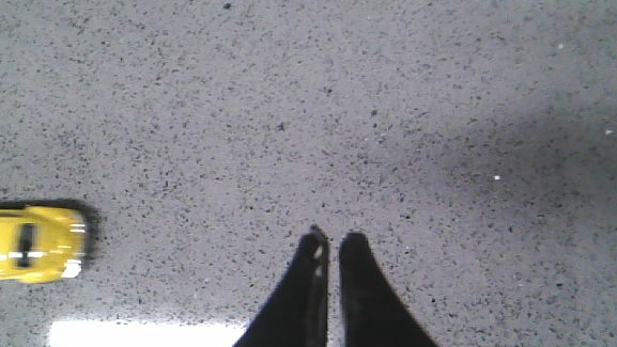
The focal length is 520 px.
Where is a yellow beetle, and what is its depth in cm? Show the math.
Location: (33, 245)
Edges: (34, 206), (34, 282)
Size in pixels = 282 - 206 = 76 px
Physical size ≈ 4.5 cm
Distance from the camera = focal length * physical size / size in pixels = 520 * 4.5 / 76 = 30.8 cm
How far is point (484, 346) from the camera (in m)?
0.295
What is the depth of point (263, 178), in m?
0.329
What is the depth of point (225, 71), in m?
0.345
